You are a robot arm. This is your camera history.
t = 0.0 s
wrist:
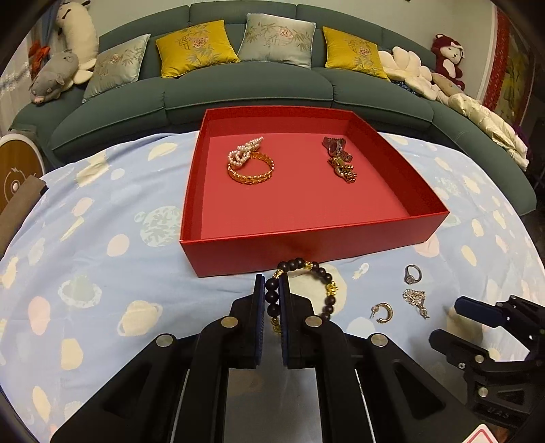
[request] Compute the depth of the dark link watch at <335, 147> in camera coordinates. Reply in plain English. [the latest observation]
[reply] The estimated depth of the dark link watch at <335, 147> from the camera is 273 millimeters.
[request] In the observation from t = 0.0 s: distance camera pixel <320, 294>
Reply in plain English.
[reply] The photo places pixel <320, 294> at a depth of 157 millimeters.
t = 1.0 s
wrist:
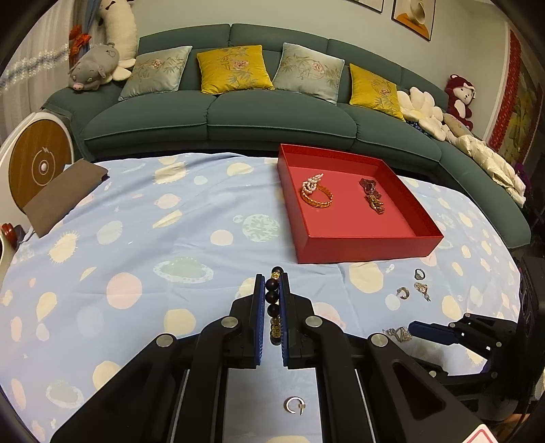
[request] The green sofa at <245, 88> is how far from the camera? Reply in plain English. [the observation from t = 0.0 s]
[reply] The camera sees the green sofa at <245, 88> at a depth of 678 millimeters.
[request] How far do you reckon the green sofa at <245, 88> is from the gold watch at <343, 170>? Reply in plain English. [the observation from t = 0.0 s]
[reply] As the crow flies, the green sofa at <245, 88> to the gold watch at <343, 170> is 661 millimeters.
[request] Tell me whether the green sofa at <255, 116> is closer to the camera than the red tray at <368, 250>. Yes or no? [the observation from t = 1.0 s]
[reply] no
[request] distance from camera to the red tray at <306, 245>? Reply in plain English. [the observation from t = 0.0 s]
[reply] Relative to the camera, the red tray at <306, 245> sits at a depth of 145 millimeters.
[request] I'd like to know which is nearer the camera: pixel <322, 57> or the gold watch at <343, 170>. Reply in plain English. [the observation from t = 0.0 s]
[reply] Between the gold watch at <343, 170> and pixel <322, 57>, the nearer to the camera turns out to be the gold watch at <343, 170>.
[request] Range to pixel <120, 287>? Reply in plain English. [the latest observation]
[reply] By my estimate, pixel <120, 287> is 190 millimeters from the camera.
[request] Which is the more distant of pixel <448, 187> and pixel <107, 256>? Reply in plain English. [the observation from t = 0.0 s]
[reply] Seen from the camera, of pixel <448, 187> and pixel <107, 256> the further one is pixel <448, 187>.
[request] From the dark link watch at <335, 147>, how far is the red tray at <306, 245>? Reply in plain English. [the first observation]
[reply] The segment joining the dark link watch at <335, 147> and the red tray at <306, 245> has a length of 191 millimeters.
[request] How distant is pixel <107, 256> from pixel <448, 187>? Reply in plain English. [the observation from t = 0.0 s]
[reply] The vector from pixel <448, 187> to pixel <107, 256> has a length of 502 millimeters.
